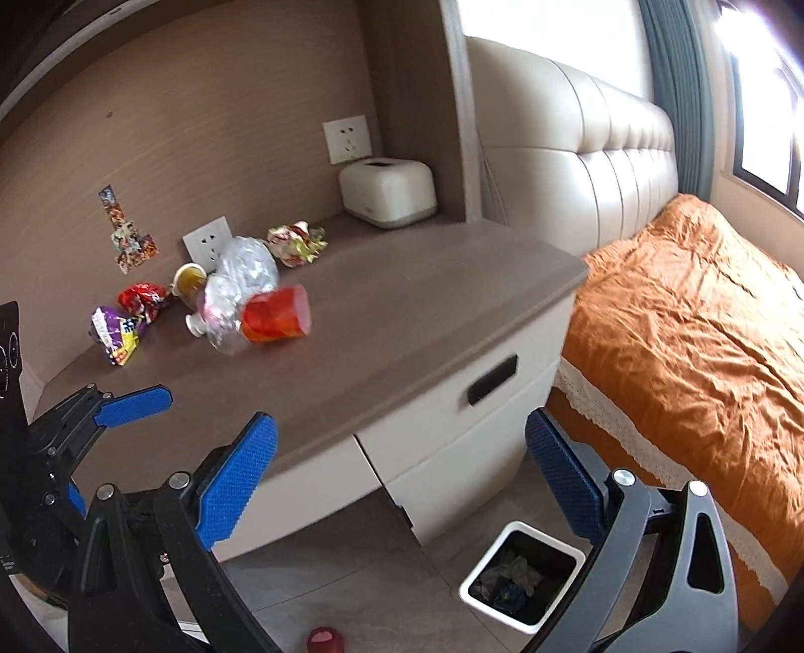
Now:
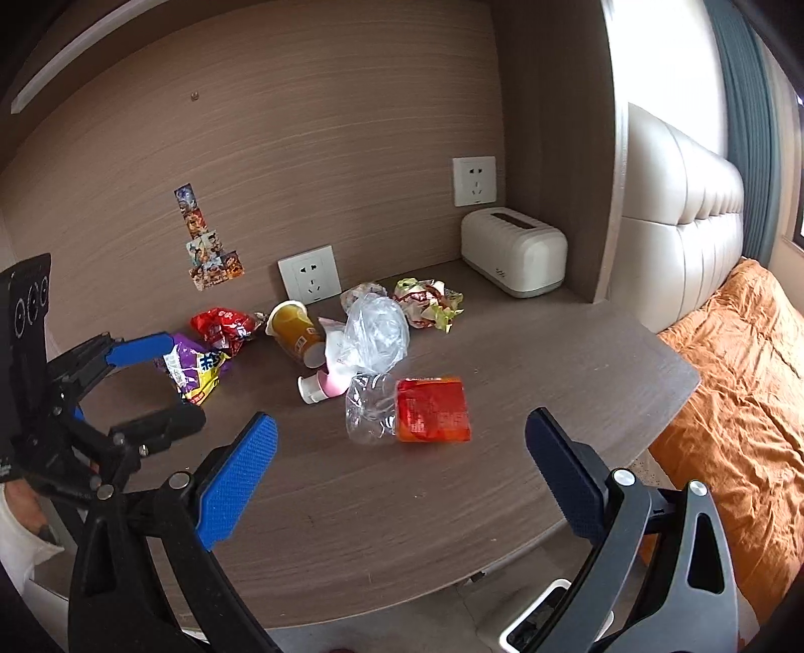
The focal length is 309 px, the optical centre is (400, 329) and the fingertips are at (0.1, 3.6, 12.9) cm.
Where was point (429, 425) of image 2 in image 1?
[264, 319]
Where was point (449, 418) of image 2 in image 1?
[282, 312]
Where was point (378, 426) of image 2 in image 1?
[241, 337]
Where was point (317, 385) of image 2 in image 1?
[199, 317]
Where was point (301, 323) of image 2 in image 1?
[197, 278]
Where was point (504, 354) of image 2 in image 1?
[365, 272]
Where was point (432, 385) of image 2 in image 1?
[274, 291]
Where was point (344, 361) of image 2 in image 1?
[219, 293]
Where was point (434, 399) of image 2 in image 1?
[272, 301]
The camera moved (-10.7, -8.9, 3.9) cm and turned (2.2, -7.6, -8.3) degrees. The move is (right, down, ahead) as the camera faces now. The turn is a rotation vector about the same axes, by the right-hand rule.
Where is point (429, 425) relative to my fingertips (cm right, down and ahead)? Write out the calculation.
In image 1: (264, 319)
Lens distortion: too large to triangulate
Depth by eye ≈ 23.5 cm
Right of the camera ≈ 2.3 cm
Down from the camera ≈ 7.6 cm
From the fingertips = (right, down, depth) - fingertips = (2.3, 7.6, 23.5) - (0.1, 3.6, 12.9) = (2.2, 4.0, 10.6) cm
Would the fingertips close on that exact spot? no
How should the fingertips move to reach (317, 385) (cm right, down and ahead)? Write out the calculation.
In image 1: (199, 317)
Lens distortion: too large to triangulate
Depth by eye ≈ 30.0 cm
Right of the camera ≈ -8.4 cm
Down from the camera ≈ 5.6 cm
From the fingertips = (right, down, depth) - fingertips = (-8.4, 5.6, 30.0) - (0.1, 3.6, 12.9) = (-8.5, 2.0, 17.1) cm
Would the fingertips close on that exact spot? no
